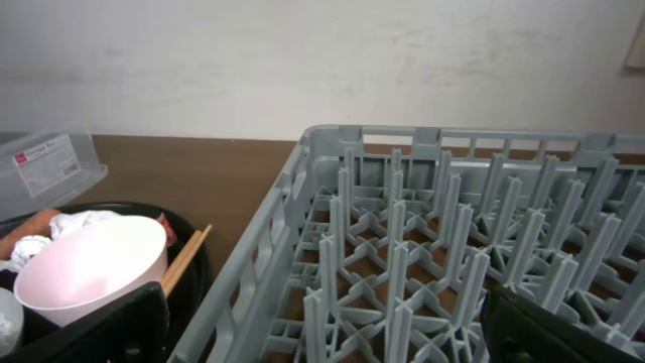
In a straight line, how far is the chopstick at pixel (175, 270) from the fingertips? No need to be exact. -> Approx. 10 inches
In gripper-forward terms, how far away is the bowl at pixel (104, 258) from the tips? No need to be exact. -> Approx. 8 inches
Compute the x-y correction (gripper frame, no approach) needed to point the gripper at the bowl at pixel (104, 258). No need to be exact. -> Left: 9 inches / down: 6 inches
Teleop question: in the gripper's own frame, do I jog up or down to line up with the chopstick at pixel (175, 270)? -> Down
